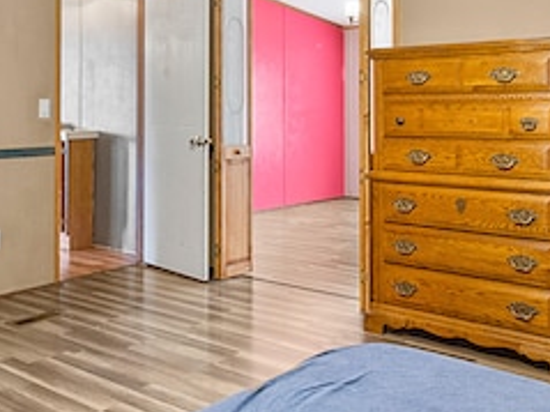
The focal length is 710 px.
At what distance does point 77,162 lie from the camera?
5746 millimetres

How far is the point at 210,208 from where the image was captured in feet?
15.9

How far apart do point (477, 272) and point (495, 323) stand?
0.77 ft

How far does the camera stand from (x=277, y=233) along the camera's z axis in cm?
692

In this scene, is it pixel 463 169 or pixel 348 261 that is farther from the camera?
pixel 348 261

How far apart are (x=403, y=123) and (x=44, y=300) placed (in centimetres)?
240

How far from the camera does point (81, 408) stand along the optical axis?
112 inches

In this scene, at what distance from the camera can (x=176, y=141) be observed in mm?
4977

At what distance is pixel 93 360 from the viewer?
3.35 meters

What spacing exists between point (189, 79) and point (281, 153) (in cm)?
405

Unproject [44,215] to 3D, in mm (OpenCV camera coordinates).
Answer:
(-1512, 50, 4633)

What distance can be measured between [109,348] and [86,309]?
28.5 inches

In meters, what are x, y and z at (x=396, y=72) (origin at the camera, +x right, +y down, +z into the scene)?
(0.60, -0.68, 3.56)

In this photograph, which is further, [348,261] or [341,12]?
[341,12]

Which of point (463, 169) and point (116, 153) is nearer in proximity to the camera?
point (463, 169)

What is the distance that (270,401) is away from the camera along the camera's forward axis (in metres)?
1.46

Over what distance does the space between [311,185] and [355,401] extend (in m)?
7.99

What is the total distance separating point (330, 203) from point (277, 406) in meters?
7.91

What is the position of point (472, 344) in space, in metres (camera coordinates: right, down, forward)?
(0.91, 0.63, 3.48)

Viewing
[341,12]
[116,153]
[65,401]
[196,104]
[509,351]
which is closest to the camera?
[65,401]

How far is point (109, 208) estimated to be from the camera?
580cm

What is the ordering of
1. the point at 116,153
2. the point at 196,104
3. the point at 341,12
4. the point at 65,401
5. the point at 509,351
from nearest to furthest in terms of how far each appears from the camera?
the point at 65,401
the point at 509,351
the point at 196,104
the point at 116,153
the point at 341,12

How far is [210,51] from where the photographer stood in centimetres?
470
